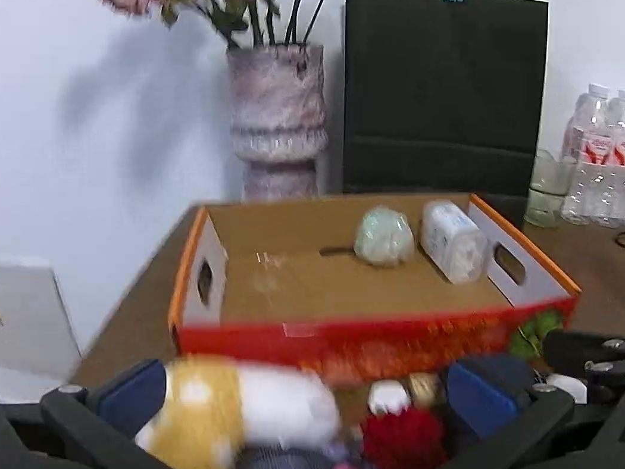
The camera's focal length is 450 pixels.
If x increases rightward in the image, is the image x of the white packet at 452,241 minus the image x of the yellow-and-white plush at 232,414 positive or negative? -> Positive.
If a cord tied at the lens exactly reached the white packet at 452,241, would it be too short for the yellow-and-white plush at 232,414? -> No.
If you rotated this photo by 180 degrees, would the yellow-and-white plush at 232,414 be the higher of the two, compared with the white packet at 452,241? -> Yes.
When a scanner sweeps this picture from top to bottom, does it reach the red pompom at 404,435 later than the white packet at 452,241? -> Yes.
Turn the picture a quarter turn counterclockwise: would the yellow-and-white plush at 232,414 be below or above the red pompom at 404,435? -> Below.
